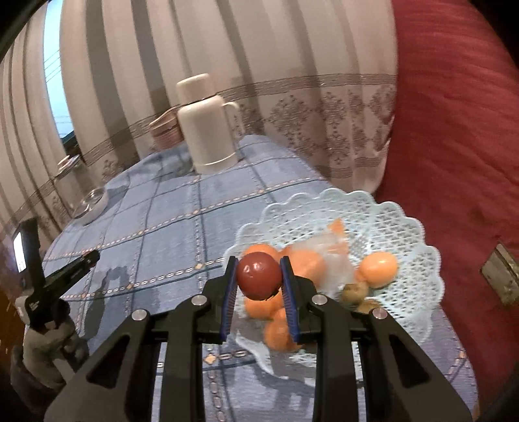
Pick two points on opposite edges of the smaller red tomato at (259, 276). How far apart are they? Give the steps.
True size ~ 2.8 cm
Edge pixels: (259, 251), (259, 300)
Size in the image = 300 - 251 = 49 px
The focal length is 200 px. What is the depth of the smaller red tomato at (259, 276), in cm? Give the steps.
Depth = focal length * true size / size in the image = 200 * 2.8 / 49 = 11.4 cm
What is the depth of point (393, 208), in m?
0.194
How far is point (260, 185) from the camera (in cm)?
38.5
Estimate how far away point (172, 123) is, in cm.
42.5
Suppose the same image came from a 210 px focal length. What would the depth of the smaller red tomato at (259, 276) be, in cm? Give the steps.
Depth = focal length * true size / size in the image = 210 * 2.8 / 49 = 12.0 cm
